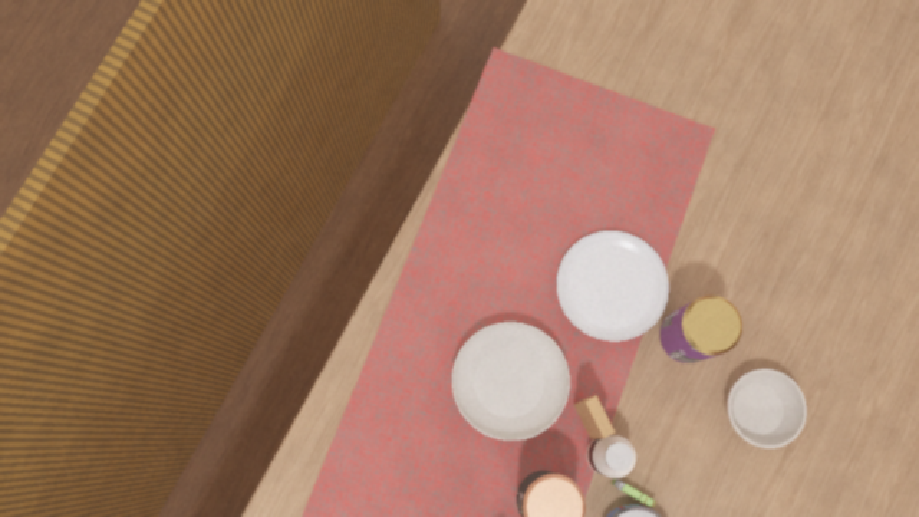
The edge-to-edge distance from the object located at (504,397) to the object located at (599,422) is 1.3 cm.
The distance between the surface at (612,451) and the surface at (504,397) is 15.7 cm.
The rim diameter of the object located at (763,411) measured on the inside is 8.6 cm.
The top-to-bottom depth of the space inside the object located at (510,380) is 3.4 cm.
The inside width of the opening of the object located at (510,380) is 13.4 cm.
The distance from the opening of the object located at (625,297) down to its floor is 1.0 cm.
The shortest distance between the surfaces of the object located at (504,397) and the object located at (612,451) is 5.1 cm.
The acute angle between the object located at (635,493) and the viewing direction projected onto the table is 61°.
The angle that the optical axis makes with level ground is 79°.
